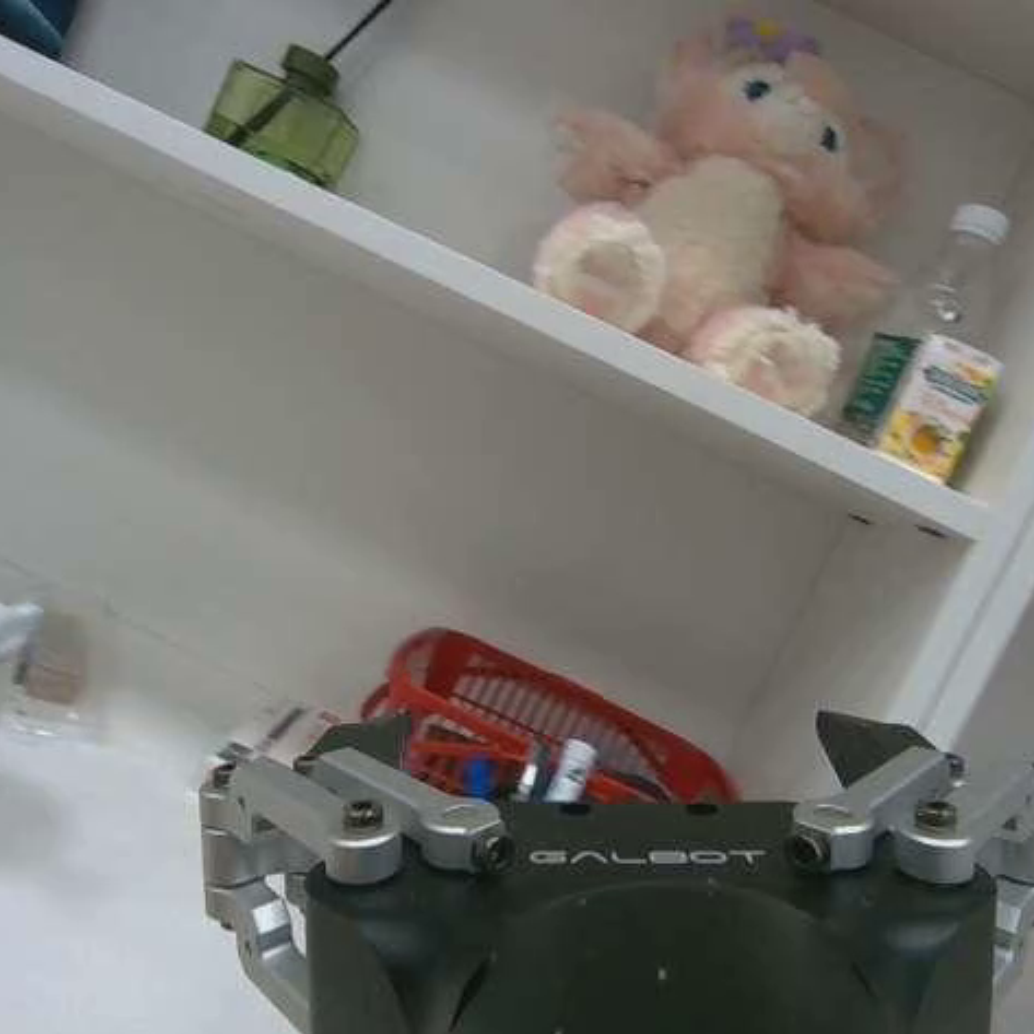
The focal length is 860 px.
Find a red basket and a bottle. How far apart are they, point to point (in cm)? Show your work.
Red basket: at (466, 672), depth ≈ 66.6 cm
Bottle: at (287, 121), depth ≈ 62.1 cm
Gap across the image ≈ 42.9 cm
Depth gap = 66.6 - 62.1 = 4.5 cm
Total distance = sqrt(gap across the image^2 + depth gap^2) = sqrt(42.9^2 + 4.5^2) = 43.1 cm
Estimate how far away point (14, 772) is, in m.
0.446
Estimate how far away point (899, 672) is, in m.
0.445
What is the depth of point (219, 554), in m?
0.684
